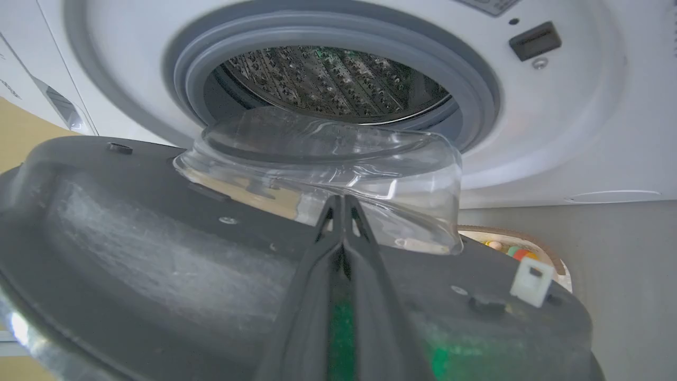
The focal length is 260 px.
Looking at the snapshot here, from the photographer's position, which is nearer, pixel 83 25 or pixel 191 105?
pixel 83 25

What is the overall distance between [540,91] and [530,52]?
52mm

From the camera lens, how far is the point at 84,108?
0.29 meters

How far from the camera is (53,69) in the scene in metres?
0.22

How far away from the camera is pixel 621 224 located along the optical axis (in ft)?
1.38

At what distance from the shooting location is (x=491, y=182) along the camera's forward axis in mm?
364

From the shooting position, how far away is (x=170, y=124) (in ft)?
1.07

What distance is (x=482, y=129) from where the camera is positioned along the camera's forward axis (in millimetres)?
265

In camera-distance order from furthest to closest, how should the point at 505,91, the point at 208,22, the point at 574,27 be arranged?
1. the point at 505,91
2. the point at 208,22
3. the point at 574,27

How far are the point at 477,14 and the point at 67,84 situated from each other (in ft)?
1.15

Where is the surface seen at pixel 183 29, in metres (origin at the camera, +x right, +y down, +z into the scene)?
(-0.107, -0.110, 0.178)

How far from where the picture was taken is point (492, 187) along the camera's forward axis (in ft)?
1.32

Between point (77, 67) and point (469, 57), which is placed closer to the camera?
point (469, 57)

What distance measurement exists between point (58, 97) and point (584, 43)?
18.43 inches

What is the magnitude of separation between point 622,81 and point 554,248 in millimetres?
449

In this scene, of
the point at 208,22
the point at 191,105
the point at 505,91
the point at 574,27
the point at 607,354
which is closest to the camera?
the point at 574,27

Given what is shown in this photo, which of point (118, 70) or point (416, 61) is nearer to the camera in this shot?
point (416, 61)

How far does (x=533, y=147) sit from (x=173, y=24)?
1.145 ft

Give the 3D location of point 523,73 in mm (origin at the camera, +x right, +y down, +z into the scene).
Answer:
(134, -81, 182)

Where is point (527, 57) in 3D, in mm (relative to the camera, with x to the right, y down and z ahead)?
(124, -84, 164)

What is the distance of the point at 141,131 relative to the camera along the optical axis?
326 millimetres

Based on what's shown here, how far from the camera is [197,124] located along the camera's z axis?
0.32 m

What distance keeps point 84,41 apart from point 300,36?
17.5 centimetres
